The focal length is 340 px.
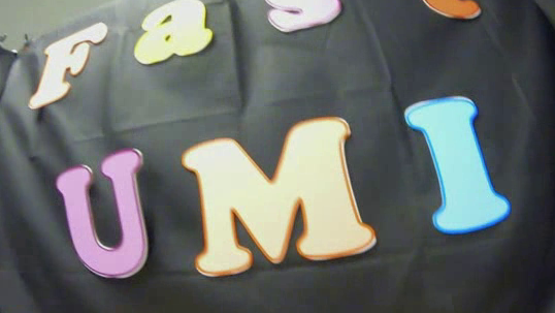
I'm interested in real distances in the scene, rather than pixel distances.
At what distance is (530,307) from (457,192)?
354mm

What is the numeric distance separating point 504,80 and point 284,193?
60.0 cm

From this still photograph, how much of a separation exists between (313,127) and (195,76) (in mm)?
322

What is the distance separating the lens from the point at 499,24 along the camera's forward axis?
0.674 metres

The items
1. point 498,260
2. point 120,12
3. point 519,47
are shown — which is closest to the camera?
point 498,260

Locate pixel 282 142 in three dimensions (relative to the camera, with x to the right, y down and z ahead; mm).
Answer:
(10, -33, 664)

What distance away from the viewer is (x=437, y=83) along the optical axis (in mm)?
652

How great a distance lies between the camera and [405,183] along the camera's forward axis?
0.596 metres

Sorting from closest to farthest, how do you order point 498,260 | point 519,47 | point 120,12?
point 498,260 < point 519,47 < point 120,12

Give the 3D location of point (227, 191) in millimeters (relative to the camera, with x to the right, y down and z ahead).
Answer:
(-99, 78, 646)

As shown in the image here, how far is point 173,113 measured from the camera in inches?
28.86

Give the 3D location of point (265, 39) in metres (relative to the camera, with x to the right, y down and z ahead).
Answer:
(-0.027, -0.331, 0.775)

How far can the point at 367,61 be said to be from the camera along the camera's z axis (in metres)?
0.701

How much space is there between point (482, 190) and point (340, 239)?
30.8 centimetres

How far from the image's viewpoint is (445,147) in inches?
23.71

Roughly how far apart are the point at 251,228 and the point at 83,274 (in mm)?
451

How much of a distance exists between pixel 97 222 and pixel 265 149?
0.438 meters

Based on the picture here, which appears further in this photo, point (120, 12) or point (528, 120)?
point (120, 12)

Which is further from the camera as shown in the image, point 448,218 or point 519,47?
point 519,47

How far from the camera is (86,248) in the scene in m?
0.659

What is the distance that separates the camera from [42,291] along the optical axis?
0.664 meters

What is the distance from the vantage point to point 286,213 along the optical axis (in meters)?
0.614

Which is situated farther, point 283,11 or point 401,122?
point 283,11
